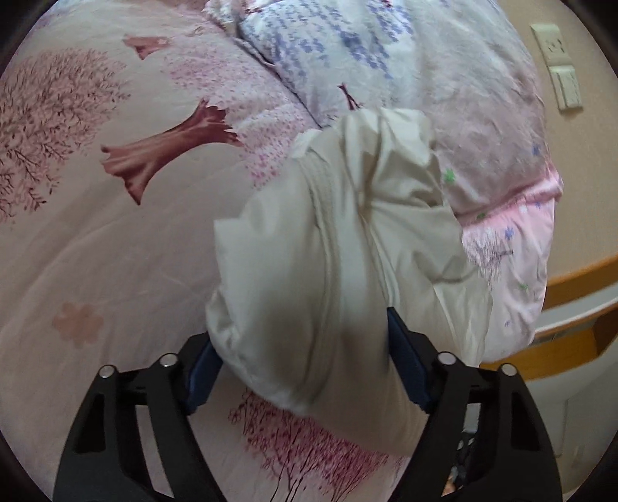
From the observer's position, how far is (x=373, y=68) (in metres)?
0.19

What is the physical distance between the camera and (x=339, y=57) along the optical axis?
18.2 centimetres

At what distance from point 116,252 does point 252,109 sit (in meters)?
0.16

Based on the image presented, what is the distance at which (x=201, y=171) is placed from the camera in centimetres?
12.6

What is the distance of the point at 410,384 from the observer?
77mm

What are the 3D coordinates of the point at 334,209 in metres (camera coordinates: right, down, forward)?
(0.013, -0.022, 0.115)

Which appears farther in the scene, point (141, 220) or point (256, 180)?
point (256, 180)

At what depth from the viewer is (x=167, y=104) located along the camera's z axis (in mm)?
110

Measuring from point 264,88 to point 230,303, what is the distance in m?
0.21

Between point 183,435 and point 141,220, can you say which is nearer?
point 183,435

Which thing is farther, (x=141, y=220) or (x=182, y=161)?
(x=182, y=161)

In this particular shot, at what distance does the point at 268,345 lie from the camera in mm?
84

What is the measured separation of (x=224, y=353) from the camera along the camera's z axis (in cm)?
8.2

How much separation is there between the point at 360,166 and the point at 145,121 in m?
0.13

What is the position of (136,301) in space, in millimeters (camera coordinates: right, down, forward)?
(-77, 22, 85)

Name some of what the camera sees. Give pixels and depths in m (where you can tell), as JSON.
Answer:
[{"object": "bed sheet", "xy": [97, 270]}, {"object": "cream garment", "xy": [348, 239], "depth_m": 0.112}]

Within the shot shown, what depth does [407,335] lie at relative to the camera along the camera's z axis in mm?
90

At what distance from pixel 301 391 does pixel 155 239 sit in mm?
97
